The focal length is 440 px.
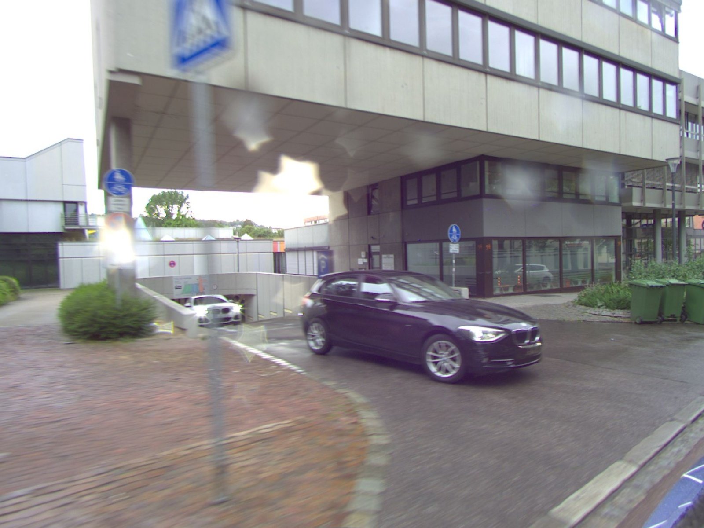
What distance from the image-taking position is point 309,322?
792cm

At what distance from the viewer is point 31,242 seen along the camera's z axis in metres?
36.2

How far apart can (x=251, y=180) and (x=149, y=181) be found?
4.80m

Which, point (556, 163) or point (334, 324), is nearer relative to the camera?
point (334, 324)

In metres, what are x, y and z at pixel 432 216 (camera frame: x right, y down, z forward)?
(3.56, -2.01, 19.26)

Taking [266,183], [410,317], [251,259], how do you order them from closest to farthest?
[410,317] → [266,183] → [251,259]

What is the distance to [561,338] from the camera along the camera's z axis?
883 centimetres

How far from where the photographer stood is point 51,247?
36919 millimetres

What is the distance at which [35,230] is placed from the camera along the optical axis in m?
36.1

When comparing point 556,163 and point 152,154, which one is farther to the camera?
point 556,163

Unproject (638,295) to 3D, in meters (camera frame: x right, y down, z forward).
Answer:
(7.47, 0.79, 11.50)

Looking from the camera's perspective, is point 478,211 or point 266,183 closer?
point 478,211

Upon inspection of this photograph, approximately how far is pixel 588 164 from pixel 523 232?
527cm

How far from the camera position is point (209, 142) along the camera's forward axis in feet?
8.31

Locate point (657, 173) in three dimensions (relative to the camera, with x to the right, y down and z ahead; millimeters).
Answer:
(19649, -5597, 28271)

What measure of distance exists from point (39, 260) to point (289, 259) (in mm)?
22000

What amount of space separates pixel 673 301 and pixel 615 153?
848cm

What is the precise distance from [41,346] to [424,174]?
52.1ft

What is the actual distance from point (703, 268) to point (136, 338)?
624 inches

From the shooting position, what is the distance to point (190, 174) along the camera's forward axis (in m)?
19.0

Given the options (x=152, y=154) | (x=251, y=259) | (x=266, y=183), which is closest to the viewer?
(x=152, y=154)

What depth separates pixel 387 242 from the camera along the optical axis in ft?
72.4

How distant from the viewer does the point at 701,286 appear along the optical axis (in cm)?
1140
